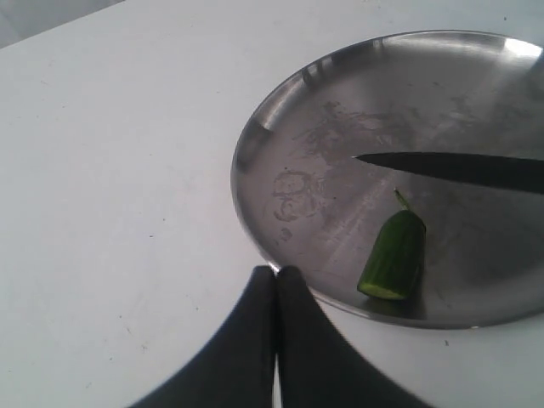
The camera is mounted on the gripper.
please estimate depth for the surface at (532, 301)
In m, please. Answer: Estimated at 0.201 meters.
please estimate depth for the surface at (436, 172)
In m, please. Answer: Estimated at 0.265 meters.
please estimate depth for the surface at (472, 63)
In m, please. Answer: Estimated at 0.320 meters.
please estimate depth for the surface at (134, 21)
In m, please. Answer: Estimated at 0.580 meters.
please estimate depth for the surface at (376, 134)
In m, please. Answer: Estimated at 0.301 meters.
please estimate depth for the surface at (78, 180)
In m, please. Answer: Estimated at 0.359 meters.
